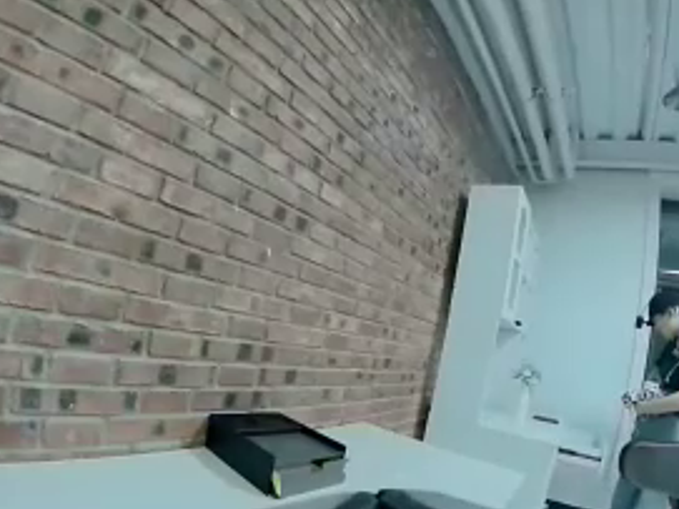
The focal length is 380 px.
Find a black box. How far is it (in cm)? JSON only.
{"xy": [276, 455], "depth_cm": 67.6}
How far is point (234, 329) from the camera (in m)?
0.849
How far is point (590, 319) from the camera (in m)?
2.572
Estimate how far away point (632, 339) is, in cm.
243.4
